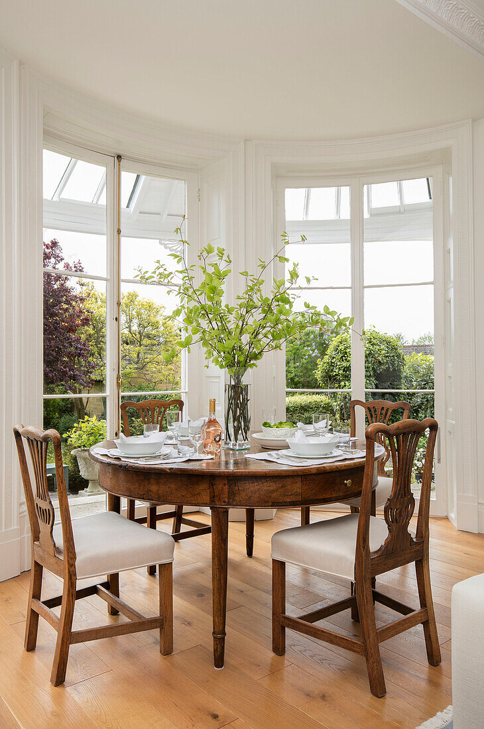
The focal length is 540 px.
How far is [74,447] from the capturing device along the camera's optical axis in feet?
12.2

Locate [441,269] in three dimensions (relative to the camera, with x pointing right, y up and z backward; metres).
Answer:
(1.58, 0.75, -4.27)

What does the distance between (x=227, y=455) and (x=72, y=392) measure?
1.75m

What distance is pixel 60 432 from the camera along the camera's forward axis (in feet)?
11.9

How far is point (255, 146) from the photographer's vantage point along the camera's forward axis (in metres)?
4.21

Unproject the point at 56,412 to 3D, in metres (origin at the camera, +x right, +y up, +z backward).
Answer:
(-1.24, -0.32, -3.60)

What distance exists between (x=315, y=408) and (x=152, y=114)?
101 inches

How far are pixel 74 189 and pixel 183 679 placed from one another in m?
3.13

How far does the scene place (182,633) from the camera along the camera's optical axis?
2.38 meters

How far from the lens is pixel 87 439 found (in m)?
3.77

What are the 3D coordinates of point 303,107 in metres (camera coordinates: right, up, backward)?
(0.42, 1.77, -3.71)

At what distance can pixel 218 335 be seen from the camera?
8.07ft

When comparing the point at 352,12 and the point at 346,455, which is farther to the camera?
the point at 352,12

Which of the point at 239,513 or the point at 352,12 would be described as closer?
the point at 352,12

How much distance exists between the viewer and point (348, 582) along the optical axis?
2.99 m

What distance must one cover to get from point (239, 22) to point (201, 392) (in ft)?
8.58

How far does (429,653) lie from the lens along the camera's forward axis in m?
2.10

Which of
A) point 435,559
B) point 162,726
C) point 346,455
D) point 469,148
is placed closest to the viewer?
point 162,726

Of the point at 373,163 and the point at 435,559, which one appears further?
the point at 373,163

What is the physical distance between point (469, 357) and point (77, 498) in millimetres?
2942

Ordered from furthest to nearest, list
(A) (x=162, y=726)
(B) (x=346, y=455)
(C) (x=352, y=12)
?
(C) (x=352, y=12), (B) (x=346, y=455), (A) (x=162, y=726)

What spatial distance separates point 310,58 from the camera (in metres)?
3.12

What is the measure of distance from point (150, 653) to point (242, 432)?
998mm
